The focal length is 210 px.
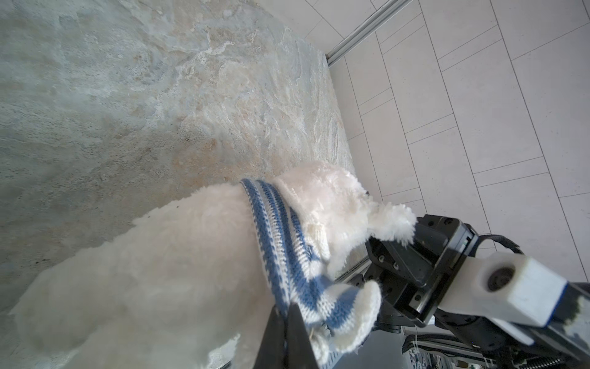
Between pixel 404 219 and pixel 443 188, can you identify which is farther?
pixel 443 188

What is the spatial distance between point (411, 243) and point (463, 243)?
0.05m

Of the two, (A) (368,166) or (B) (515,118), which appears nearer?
(B) (515,118)

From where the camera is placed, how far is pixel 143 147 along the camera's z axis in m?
0.28

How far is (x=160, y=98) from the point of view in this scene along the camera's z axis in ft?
1.03

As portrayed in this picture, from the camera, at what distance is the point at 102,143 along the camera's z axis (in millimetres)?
253

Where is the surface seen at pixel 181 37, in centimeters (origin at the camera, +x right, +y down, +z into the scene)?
(-18.3, -26.3, 36.4)

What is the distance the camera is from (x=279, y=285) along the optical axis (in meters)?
0.09

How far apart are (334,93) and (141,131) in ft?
2.23

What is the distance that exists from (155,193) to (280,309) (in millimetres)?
268

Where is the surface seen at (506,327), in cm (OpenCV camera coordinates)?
(13.9, 7.6, 12.8)

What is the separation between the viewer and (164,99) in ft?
1.05

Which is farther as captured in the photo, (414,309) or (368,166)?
(368,166)

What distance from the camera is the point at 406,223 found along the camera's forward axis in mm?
173

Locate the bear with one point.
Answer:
(178, 271)

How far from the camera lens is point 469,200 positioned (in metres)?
0.60

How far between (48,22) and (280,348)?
40.7 centimetres

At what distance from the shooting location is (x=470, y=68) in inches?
22.78
